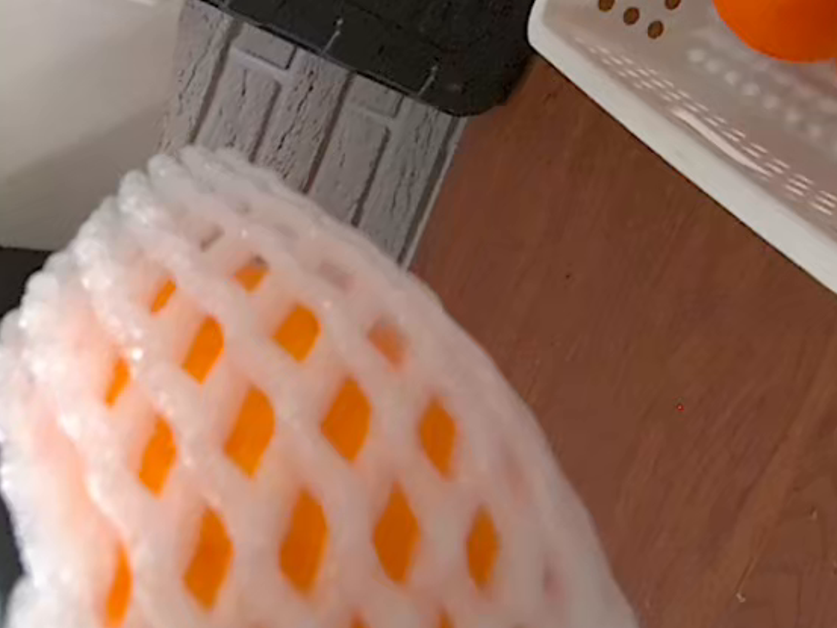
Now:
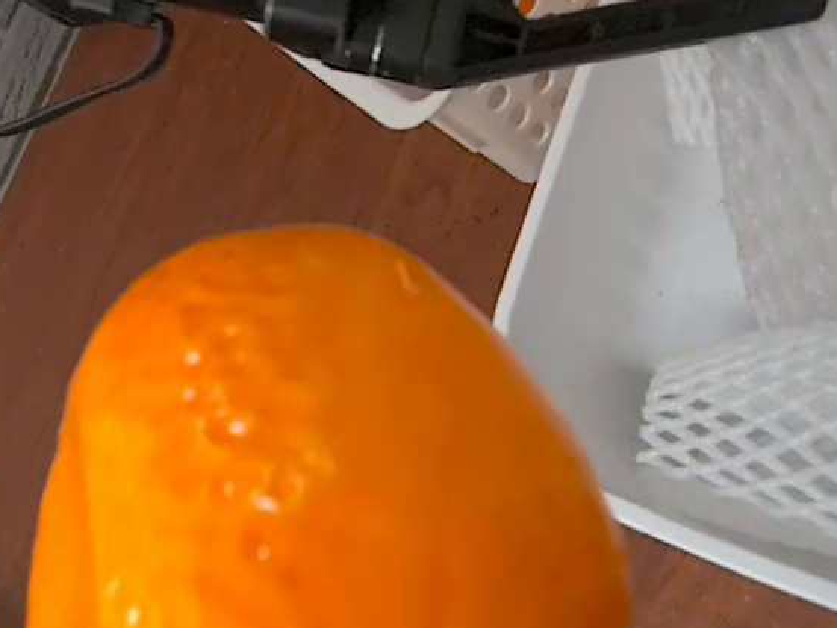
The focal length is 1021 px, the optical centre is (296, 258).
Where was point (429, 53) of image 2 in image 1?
moved
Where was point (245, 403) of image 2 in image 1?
moved
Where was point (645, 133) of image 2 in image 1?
out of view
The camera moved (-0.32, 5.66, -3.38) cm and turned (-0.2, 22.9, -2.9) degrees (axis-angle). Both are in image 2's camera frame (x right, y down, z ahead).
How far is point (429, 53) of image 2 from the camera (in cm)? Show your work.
Same point in image 1: it moved, so can't triangulate
Estimated depth ≈ 18.9 cm
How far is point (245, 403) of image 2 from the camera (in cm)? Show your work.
Same point in image 1: it moved, so can't triangulate
Estimated depth ≈ 7.7 cm
